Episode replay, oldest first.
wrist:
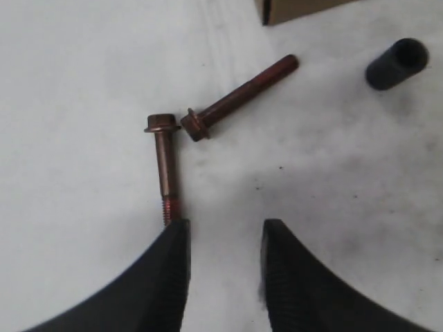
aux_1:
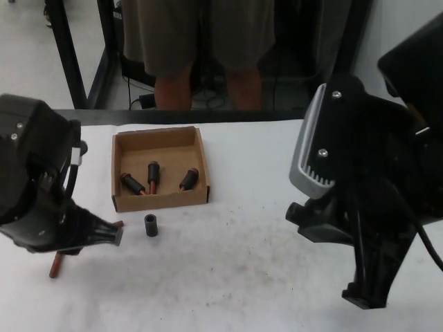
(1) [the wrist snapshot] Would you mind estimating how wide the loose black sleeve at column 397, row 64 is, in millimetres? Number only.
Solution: 17
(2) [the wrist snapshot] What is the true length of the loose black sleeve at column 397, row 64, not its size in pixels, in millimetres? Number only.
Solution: 34
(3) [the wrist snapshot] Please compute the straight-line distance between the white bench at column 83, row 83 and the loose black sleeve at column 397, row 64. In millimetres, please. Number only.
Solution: 169
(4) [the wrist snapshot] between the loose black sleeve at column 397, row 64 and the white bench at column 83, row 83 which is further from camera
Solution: white bench
